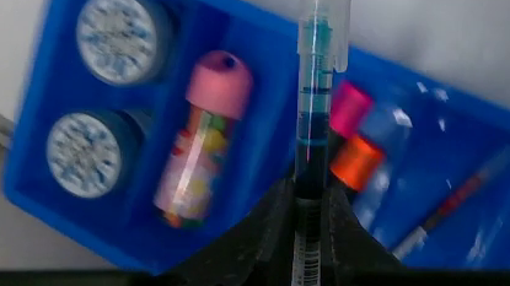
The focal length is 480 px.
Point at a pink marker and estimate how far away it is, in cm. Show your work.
Pixel: (205, 139)
Opposite edges: (177, 228), (230, 52)
Span in the image = √((230 − 177)² + (228 − 52)²) = 184 px
Actual span ≈ 13.3 cm
Distance from the camera = focal length × actual span / span in the image = 480 × 13.3 / 184 = 34.7 cm
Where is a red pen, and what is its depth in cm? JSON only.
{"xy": [457, 200], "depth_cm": 34.0}
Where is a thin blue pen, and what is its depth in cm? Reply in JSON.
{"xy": [318, 53], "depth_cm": 12.2}
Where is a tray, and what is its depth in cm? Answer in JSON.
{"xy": [48, 96], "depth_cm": 33.9}
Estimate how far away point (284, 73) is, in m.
0.360
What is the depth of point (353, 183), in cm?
34.3
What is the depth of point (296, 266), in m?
0.111
